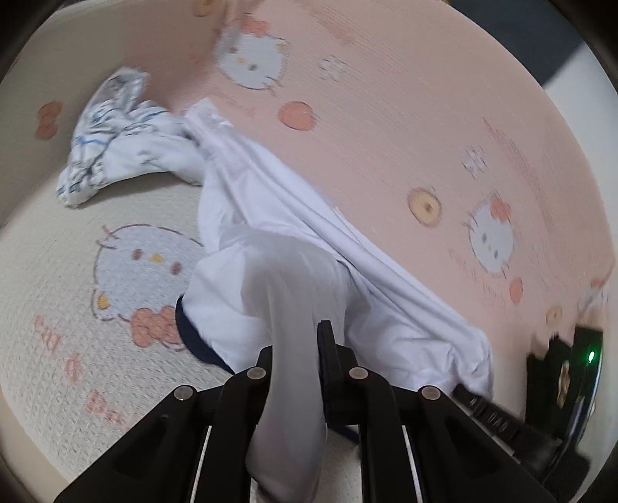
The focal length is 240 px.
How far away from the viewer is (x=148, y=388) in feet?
0.421

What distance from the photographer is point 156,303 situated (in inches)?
6.41

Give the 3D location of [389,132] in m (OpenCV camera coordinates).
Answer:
(0.141, -0.223, 0.344)

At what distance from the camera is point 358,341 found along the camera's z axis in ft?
0.577

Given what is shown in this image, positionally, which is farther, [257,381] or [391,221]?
[391,221]

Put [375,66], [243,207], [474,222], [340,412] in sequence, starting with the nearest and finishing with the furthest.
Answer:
1. [340,412]
2. [243,207]
3. [375,66]
4. [474,222]

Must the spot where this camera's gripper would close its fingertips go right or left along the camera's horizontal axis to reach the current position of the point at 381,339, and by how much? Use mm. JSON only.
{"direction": "right", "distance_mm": 59}

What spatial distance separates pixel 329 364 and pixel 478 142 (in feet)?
1.493

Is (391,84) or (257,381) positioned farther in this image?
(391,84)

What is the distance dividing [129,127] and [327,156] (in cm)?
29.3

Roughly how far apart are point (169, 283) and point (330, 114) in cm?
36.8

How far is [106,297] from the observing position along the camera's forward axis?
144mm

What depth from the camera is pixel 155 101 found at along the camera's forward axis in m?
0.266

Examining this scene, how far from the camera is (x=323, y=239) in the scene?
0.641 feet

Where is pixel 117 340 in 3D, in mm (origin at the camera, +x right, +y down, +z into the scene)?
(-147, 59, 134)

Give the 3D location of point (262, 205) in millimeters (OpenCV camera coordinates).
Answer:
(-38, -51, 199)

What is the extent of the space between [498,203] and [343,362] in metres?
0.475

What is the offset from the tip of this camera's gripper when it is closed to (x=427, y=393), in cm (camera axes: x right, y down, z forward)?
(4.1, 0.9, -6.6)

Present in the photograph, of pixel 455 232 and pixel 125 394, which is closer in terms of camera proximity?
pixel 125 394

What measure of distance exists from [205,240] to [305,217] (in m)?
0.091

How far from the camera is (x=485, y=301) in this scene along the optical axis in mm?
352

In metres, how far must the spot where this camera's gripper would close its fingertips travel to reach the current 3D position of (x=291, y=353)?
0.038

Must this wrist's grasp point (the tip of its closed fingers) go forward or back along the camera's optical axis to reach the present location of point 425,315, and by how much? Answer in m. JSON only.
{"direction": "forward", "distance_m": 0.051}

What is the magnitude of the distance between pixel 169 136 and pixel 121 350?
0.208 meters

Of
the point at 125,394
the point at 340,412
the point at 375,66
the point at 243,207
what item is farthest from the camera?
the point at 375,66

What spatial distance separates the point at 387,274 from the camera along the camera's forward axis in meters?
0.196

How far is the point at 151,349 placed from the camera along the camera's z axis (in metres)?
0.144
